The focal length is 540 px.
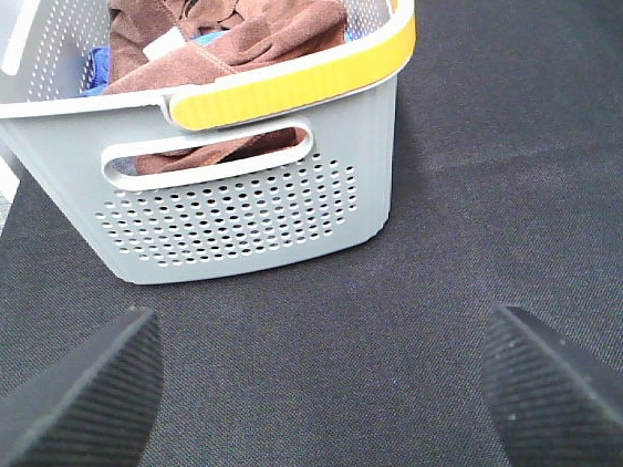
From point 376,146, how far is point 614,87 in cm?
30.8

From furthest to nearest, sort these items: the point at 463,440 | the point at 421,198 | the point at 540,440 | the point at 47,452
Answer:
the point at 421,198, the point at 463,440, the point at 540,440, the point at 47,452

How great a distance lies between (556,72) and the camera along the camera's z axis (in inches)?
21.30

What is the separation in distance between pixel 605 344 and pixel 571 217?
10.8 cm

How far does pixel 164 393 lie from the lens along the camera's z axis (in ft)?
1.267

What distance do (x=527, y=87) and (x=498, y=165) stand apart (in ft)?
0.369

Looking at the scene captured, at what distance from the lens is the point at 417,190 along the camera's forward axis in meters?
0.469

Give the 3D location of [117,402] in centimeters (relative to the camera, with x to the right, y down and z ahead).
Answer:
(-3.4, 3.0, 9.9)

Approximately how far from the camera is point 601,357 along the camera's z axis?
0.366 meters

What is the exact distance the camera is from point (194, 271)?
1.376 ft

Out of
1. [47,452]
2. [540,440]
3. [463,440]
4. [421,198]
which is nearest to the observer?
[47,452]

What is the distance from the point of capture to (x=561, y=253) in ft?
1.364

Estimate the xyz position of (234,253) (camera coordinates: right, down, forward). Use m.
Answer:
(-0.057, 0.015, 0.406)

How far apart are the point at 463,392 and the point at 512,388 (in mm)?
273

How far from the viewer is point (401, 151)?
19.71 inches

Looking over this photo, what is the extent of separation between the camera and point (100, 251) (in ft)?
1.301

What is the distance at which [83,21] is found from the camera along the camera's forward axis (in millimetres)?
501

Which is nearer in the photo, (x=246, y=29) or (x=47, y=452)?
(x=47, y=452)

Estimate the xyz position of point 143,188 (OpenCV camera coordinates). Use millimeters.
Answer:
(-101, -27, 331)

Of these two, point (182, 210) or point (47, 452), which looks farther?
point (182, 210)

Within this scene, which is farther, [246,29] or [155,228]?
[246,29]

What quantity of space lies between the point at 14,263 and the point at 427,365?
34.6cm

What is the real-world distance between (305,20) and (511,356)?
40.7cm
